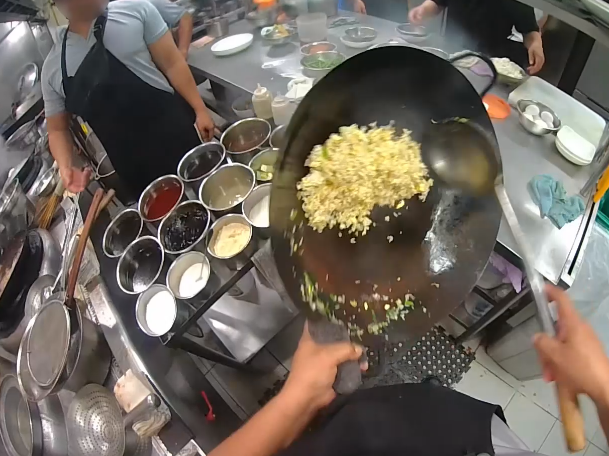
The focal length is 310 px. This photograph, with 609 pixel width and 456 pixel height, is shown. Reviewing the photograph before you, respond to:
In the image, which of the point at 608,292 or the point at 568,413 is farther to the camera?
the point at 608,292

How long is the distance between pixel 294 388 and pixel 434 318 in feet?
0.979

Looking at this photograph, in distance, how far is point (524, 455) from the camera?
0.552 ft

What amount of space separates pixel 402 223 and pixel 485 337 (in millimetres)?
1005

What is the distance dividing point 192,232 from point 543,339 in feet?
2.498

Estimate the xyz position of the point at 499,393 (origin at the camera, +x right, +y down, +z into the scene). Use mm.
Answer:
(877, 780, 1078)

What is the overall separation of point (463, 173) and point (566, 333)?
0.306 metres

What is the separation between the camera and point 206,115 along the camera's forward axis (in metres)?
1.171

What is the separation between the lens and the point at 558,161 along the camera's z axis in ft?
2.332

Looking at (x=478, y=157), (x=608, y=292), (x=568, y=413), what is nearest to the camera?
(x=568, y=413)

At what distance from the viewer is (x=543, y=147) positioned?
0.749 metres

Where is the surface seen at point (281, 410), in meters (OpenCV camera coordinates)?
(-0.037, 0.214, 0.324)

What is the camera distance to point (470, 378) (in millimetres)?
1149

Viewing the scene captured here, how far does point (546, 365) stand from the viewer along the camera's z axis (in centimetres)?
24.0

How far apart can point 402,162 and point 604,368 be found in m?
0.398

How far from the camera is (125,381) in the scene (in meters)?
0.568

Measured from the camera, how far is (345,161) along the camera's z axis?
0.405 metres

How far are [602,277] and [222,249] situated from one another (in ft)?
4.228

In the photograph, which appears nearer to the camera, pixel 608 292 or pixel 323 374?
pixel 323 374

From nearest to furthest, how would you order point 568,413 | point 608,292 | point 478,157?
point 568,413
point 478,157
point 608,292

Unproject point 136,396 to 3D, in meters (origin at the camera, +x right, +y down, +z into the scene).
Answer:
(-0.405, 0.359, 0.553)

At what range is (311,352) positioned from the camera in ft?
1.189

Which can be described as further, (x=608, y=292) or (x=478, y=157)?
(x=608, y=292)
